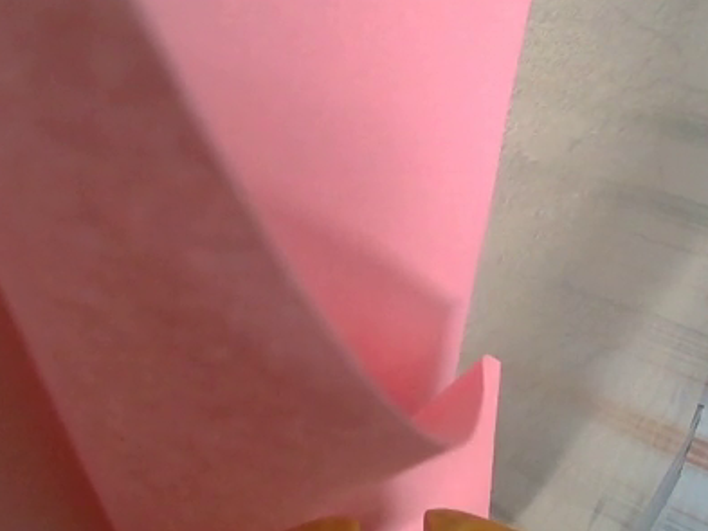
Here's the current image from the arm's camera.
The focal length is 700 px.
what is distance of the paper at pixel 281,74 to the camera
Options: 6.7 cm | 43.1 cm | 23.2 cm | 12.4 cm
6.7 cm

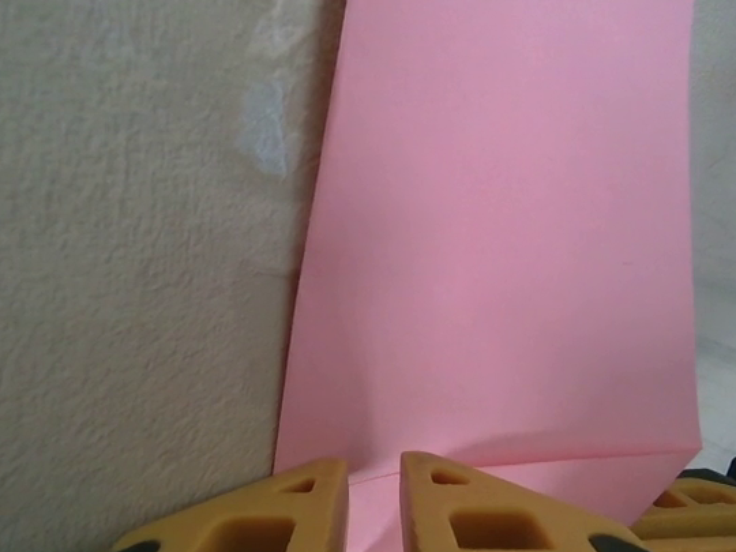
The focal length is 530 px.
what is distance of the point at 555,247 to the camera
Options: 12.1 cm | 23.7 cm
12.1 cm

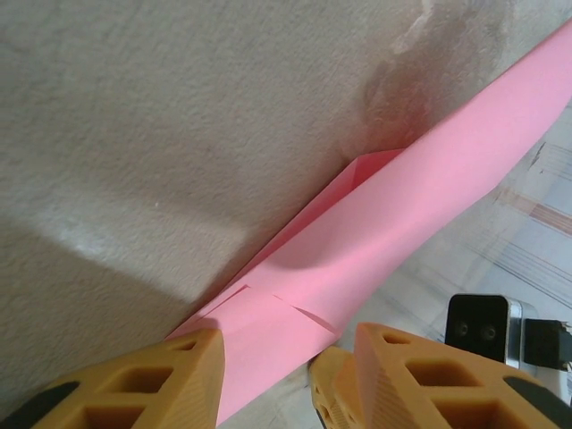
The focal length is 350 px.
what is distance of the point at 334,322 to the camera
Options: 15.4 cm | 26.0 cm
15.4 cm

